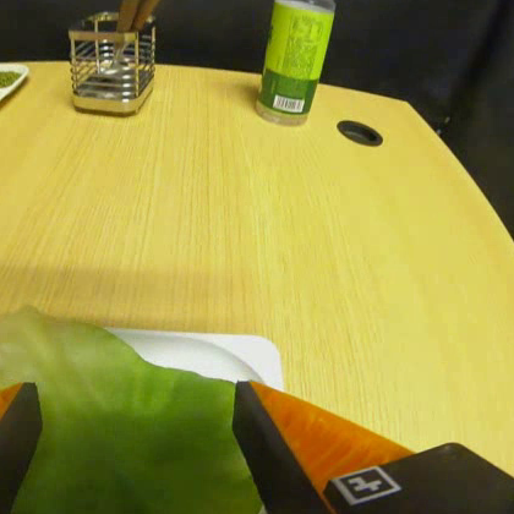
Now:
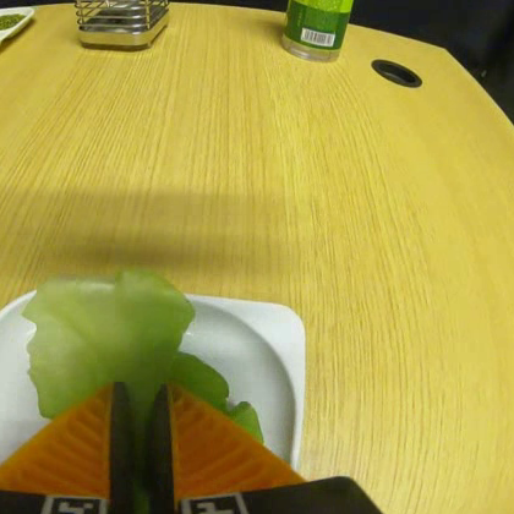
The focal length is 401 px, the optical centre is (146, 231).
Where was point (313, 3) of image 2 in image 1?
[286, 71]
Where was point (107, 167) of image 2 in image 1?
[104, 228]
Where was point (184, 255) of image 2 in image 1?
[173, 307]
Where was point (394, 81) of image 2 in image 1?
[357, 141]
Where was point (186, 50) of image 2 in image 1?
[170, 116]
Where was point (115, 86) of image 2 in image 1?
[107, 151]
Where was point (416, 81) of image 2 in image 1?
[378, 139]
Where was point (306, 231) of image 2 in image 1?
[276, 284]
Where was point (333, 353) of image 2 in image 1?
[301, 383]
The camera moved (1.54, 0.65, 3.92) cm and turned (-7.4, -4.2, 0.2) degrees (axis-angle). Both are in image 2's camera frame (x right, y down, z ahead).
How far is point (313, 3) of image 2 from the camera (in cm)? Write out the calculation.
Match in image 1: (286, 71)
Lens distortion: too large to triangulate
Estimated depth ≈ 28.5 cm
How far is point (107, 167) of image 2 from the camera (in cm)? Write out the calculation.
Match in image 1: (104, 228)
Lens distortion: too large to triangulate
Estimated depth ≈ 25.2 cm
